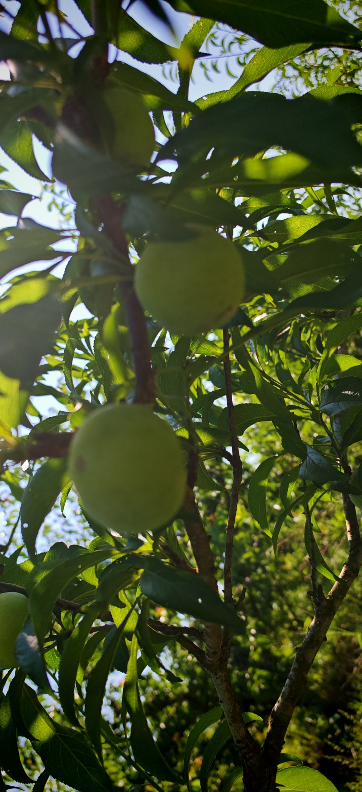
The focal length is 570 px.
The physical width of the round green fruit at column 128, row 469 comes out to 1.6 inches.
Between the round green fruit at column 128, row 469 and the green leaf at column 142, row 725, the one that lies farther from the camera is the green leaf.
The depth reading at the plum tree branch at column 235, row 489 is 13.8 inches.
